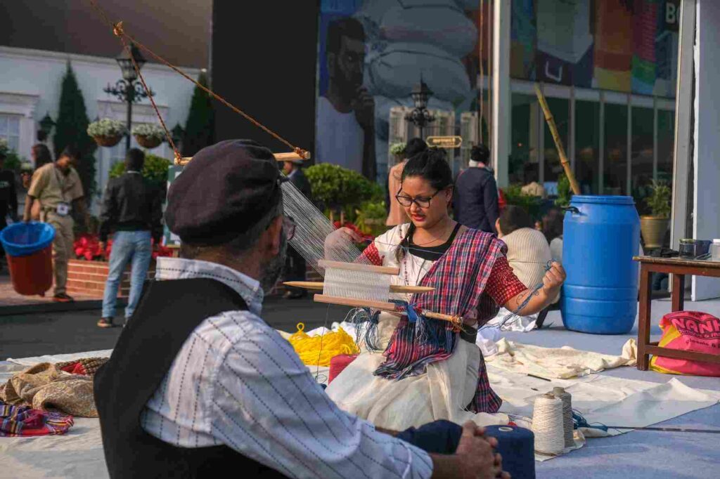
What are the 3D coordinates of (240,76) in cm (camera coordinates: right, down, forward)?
(-213, -290, 1580)

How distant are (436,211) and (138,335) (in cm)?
249

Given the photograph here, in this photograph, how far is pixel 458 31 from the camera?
20.5 metres

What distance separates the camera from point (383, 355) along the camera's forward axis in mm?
4156

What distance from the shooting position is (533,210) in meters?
13.2

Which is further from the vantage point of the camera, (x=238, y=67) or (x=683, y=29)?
(x=238, y=67)

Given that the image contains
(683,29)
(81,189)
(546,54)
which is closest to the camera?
(683,29)

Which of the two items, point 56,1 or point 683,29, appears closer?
point 683,29

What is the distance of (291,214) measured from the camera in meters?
4.05

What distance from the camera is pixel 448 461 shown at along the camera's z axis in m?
1.76

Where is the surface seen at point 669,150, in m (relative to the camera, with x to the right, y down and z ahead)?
(8.75, -2.51, 25.11)

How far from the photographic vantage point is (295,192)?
160 inches

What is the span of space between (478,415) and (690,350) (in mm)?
2412

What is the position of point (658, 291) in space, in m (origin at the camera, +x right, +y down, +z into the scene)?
(3.48, 0.61, 10.35)

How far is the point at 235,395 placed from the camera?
1479mm

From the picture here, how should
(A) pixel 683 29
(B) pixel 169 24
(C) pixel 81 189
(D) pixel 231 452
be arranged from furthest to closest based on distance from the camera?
(B) pixel 169 24 > (C) pixel 81 189 > (A) pixel 683 29 > (D) pixel 231 452

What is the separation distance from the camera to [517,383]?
5516mm

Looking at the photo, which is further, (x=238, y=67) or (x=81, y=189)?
(x=238, y=67)

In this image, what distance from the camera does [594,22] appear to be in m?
23.1

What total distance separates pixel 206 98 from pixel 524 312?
15.6 meters

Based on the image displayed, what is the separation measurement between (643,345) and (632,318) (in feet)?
5.82

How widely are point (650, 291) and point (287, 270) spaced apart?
18.7ft

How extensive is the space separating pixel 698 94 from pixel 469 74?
37.3ft
